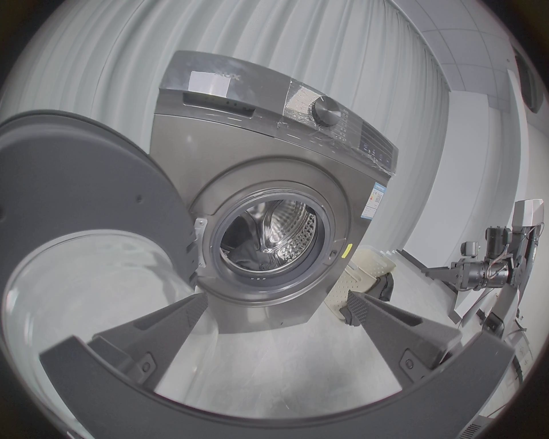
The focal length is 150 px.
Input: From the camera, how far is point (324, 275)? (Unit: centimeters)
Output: 48.5cm, roughly.
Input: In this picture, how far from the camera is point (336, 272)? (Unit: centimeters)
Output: 50.1cm.
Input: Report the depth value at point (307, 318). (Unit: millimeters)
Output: About 626mm.
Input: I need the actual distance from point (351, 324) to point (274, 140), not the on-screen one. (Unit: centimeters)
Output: That's roughly 83.4cm.
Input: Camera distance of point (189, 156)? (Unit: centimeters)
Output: Around 22.5cm.
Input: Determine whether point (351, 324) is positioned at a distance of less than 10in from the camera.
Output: no
